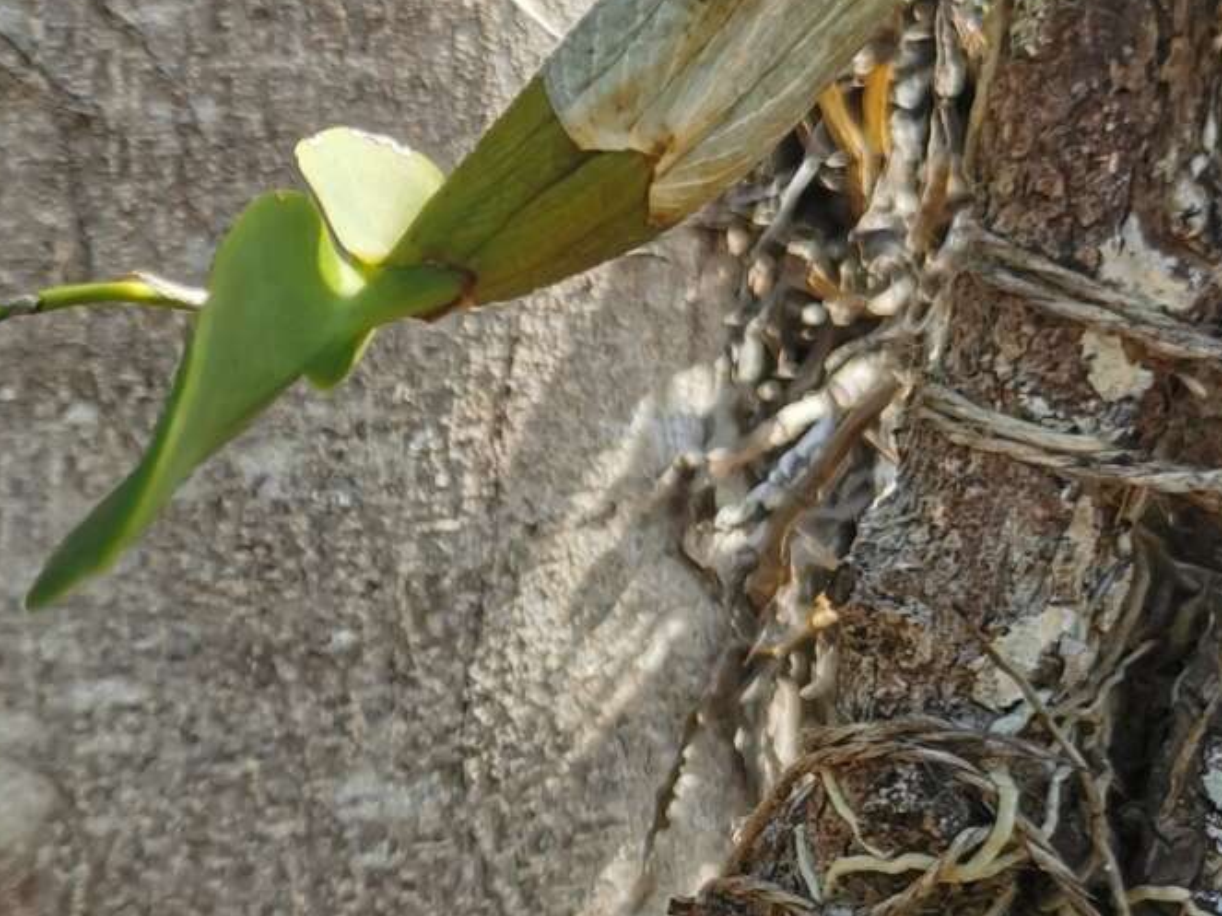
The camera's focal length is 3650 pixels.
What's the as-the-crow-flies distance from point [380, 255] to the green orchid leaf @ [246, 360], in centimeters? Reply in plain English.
The estimated distance from the green orchid leaf @ [246, 360] to point [380, 255] is 2.7 cm.

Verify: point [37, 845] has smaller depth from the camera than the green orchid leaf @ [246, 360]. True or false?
false

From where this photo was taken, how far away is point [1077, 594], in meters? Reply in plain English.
Point [1077, 594] lies at roughly 0.430 m from the camera.

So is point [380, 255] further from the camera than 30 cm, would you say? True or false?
true

